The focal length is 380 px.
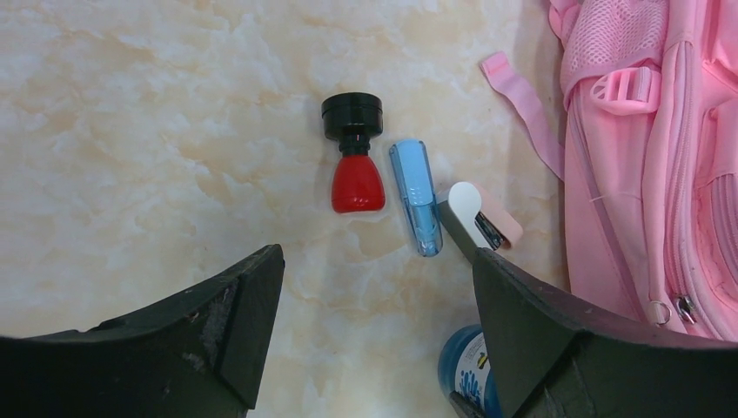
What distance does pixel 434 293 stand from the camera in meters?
0.271

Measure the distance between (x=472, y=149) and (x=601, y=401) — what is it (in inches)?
9.94

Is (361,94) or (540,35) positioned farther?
(540,35)

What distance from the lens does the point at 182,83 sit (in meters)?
0.251

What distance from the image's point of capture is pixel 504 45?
0.325 m

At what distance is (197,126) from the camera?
248mm

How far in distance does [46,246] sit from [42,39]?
0.130 metres

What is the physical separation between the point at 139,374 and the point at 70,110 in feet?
0.800

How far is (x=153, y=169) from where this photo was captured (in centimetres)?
23.7

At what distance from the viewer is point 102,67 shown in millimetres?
240

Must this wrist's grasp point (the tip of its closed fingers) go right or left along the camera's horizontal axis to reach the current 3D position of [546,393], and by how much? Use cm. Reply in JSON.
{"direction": "right", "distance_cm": 3.8}

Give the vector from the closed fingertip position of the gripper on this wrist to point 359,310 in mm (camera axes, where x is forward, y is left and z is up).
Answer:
(106, 10, -49)

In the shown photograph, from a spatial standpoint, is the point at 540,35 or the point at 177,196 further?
the point at 540,35

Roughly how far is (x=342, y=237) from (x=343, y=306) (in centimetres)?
4.7

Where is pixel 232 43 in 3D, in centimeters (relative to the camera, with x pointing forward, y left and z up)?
(26.4, 10.1, 11.7)

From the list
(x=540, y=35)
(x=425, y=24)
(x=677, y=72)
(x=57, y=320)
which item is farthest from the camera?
(x=540, y=35)

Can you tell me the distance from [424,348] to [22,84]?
1.002ft

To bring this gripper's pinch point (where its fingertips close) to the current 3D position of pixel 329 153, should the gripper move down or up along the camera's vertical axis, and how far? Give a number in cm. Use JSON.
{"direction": "up", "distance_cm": 5.9}

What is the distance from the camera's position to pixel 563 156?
0.319m

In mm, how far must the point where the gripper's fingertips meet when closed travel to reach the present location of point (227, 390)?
71

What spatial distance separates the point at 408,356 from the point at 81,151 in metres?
0.248

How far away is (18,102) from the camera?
0.737ft

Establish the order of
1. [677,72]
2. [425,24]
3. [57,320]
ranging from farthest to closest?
1. [425,24]
2. [677,72]
3. [57,320]

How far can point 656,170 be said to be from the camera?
21.7 centimetres

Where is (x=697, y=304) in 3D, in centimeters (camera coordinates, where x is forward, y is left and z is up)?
(20.9, -18.1, -5.4)

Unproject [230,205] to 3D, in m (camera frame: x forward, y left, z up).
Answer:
(0.245, 0.095, 0.002)

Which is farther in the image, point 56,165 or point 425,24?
point 425,24
